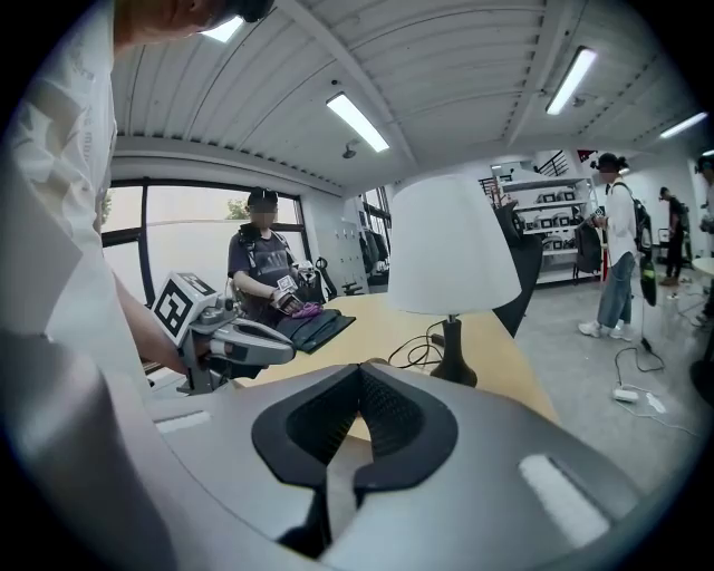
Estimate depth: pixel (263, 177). roughly 89.2 in
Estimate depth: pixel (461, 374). roughly 10.7 in
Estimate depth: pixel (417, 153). roughly 108.7 in
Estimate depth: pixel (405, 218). roughly 8.5 in
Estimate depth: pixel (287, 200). roughly 120.5 in
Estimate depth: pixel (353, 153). roughly 79.1 in
